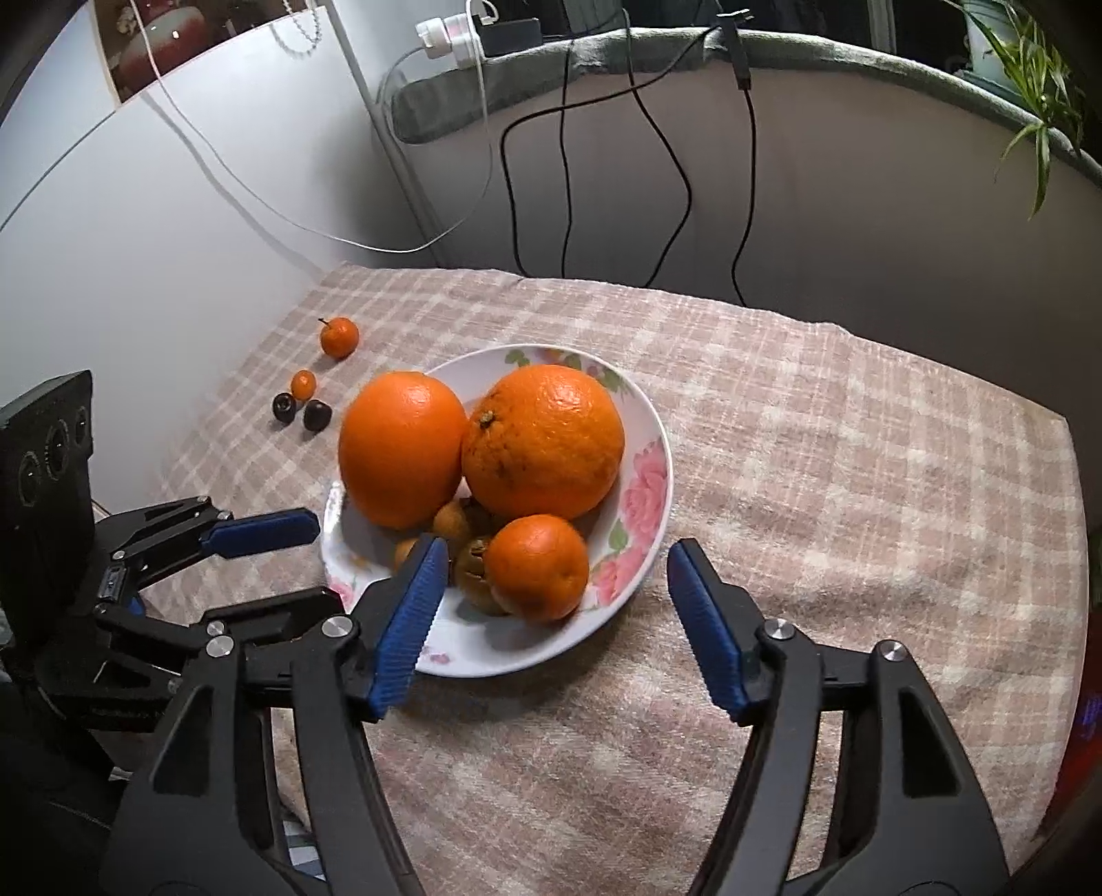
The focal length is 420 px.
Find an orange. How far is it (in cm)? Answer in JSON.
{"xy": [403, 427], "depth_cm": 17.4}
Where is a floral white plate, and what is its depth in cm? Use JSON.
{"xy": [468, 642], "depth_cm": 15.3}
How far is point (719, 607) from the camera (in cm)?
8.1
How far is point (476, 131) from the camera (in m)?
0.392
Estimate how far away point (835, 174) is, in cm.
24.0
